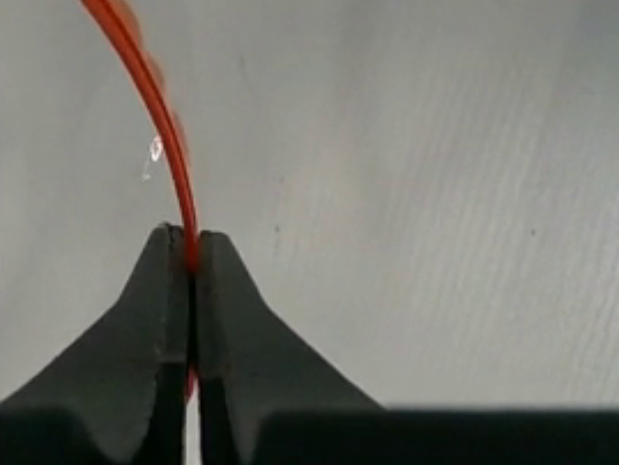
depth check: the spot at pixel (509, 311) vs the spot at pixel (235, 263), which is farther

The spot at pixel (509, 311).

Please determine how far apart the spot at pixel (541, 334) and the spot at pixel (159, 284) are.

15.9 cm.

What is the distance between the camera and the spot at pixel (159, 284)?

11.6 cm.

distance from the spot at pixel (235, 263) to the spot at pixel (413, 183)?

12.8 cm.

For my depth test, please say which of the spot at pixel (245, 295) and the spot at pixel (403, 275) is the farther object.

The spot at pixel (403, 275).

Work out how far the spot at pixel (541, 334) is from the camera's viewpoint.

25.2 cm.

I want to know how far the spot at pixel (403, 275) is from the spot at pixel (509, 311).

3.0 cm.

